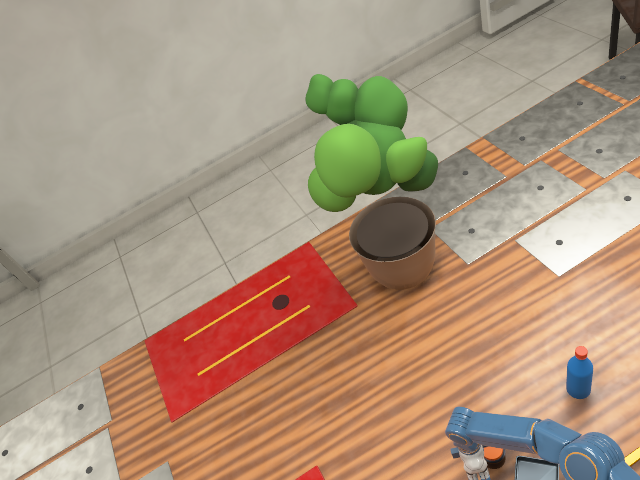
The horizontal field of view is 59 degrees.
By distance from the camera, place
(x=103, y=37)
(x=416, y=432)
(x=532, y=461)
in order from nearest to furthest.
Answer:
(x=532, y=461) → (x=416, y=432) → (x=103, y=37)

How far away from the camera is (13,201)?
3.621 metres

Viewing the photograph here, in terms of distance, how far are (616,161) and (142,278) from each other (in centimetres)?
278.5

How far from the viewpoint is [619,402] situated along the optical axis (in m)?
1.596

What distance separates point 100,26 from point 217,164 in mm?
1177

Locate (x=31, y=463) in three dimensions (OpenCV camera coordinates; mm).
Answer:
(-1043, 808, 2036)

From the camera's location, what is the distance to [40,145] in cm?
349.8

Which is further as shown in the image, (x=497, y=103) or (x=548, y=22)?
(x=548, y=22)

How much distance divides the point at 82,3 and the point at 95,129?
765mm

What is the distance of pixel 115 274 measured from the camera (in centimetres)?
375.8

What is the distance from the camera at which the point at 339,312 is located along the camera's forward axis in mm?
2078

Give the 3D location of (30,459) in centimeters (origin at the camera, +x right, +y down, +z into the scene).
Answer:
(-105.3, 79.8, 204.9)

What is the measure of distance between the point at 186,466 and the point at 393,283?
0.932 m

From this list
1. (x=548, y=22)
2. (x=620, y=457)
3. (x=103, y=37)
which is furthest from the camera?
(x=548, y=22)

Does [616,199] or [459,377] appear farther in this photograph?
[616,199]

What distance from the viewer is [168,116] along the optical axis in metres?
3.765

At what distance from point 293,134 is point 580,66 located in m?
2.027

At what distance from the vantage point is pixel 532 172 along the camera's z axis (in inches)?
89.16

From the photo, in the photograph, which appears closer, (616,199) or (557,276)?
(557,276)

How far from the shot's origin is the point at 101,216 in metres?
3.962

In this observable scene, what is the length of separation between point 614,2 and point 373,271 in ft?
8.458

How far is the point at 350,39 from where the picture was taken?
4052mm

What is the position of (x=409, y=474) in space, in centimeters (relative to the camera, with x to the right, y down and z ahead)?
(25.9, 67.9, 163.2)
